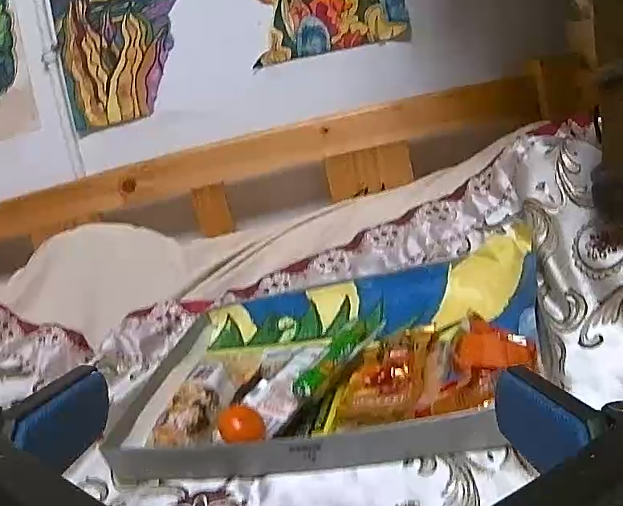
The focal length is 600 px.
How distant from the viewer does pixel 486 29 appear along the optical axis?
0.830m

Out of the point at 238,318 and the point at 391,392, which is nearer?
the point at 391,392

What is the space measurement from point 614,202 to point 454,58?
459 mm

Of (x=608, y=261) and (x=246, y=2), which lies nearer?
(x=608, y=261)

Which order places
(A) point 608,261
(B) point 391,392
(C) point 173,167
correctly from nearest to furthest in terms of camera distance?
1. (B) point 391,392
2. (A) point 608,261
3. (C) point 173,167

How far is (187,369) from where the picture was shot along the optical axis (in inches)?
23.30

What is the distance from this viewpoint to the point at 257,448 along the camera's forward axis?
404 mm

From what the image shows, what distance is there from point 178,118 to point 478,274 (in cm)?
51.2

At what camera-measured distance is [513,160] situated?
2.126ft

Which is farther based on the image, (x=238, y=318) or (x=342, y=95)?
(x=342, y=95)

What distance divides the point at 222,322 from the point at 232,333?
0.023m

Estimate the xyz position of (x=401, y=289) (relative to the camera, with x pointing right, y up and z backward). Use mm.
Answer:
(89, -36, -596)

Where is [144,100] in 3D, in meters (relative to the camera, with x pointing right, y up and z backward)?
(-0.248, 0.225, -0.847)

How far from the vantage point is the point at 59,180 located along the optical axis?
873 mm

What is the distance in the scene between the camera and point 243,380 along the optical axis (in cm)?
53.7

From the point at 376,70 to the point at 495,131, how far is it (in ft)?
0.638

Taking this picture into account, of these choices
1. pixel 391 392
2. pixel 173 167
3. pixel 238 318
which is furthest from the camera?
pixel 173 167

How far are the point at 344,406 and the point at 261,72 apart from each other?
572mm

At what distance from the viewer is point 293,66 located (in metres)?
0.843

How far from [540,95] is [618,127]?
378mm

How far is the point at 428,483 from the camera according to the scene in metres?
0.354

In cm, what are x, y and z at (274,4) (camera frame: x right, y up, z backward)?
(-5.2, 35.9, -81.7)

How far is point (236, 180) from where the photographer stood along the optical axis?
823 millimetres
